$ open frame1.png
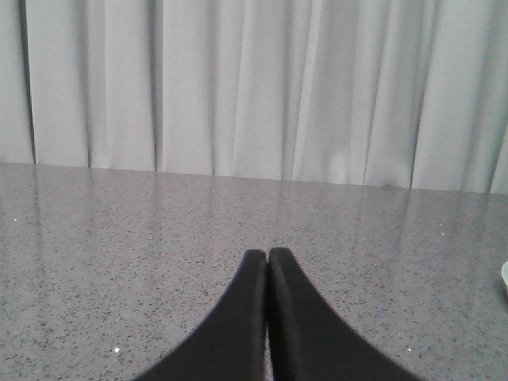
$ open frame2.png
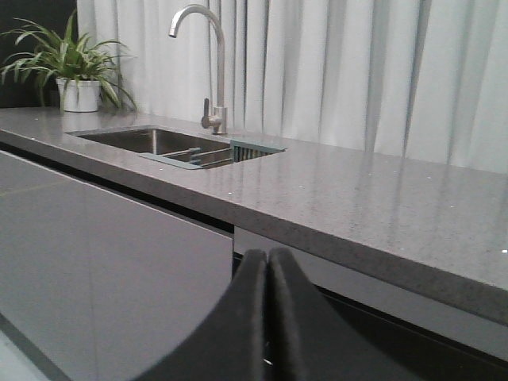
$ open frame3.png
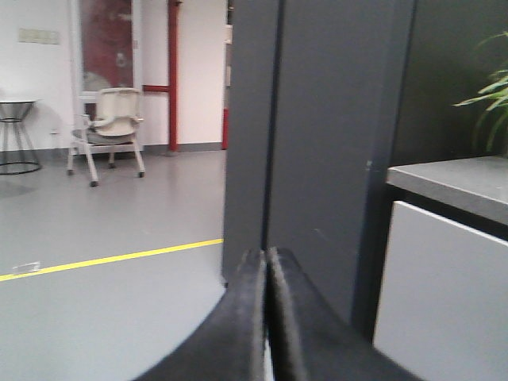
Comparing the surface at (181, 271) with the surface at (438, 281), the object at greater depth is the surface at (181, 271).
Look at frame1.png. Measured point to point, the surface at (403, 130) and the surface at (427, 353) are 51.9 cm apart.
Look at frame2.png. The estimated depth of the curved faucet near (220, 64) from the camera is 127.1 cm.
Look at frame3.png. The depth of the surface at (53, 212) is 284.9 cm.
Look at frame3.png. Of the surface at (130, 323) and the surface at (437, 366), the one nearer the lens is the surface at (437, 366).
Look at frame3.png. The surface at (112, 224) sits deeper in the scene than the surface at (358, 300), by 159.5 cm.
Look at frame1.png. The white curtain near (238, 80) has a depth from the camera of 72.0 cm.
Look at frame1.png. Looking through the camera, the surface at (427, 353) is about 30.2 cm away.
